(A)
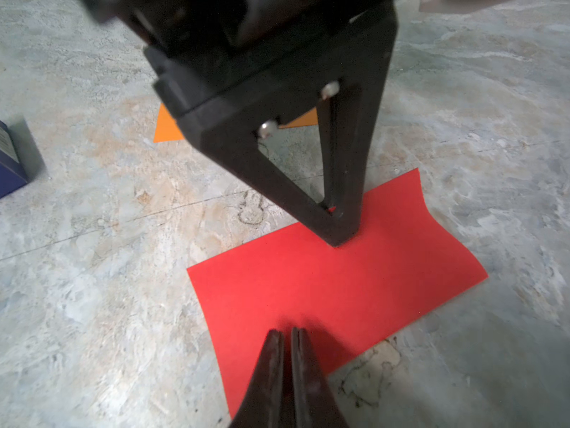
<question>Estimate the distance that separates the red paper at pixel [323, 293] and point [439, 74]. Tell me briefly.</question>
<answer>Roughly 18.3 cm.</answer>
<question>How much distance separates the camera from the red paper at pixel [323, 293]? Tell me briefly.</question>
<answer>About 10.7 cm.</answer>
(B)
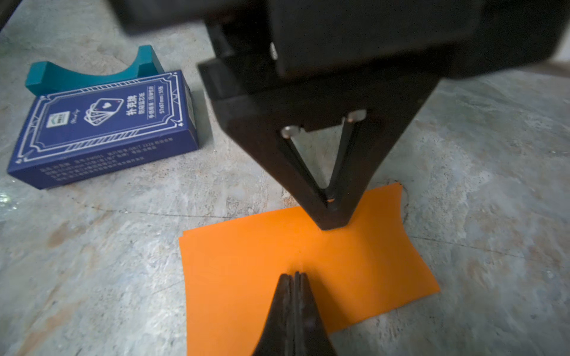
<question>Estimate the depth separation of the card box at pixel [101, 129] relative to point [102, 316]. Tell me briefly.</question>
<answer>By about 2.7 cm.</answer>
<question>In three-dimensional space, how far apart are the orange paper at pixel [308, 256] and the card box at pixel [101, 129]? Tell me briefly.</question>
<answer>The distance is about 13.8 cm.</answer>
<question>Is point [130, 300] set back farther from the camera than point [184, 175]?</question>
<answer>No</answer>
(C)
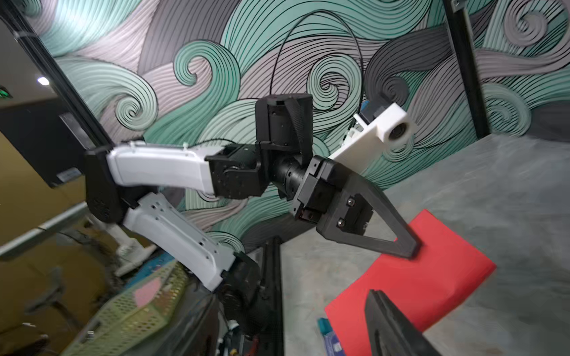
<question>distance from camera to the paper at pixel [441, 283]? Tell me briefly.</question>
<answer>The camera is 14.9 cm from the paper at pixel [441, 283].</answer>
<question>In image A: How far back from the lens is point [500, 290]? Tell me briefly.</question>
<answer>Depth: 10.8 cm.</answer>
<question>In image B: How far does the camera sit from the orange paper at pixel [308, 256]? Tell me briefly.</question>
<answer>10.4 cm, roughly.</answer>
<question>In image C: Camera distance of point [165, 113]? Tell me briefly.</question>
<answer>It's about 67.1 cm away.</answer>
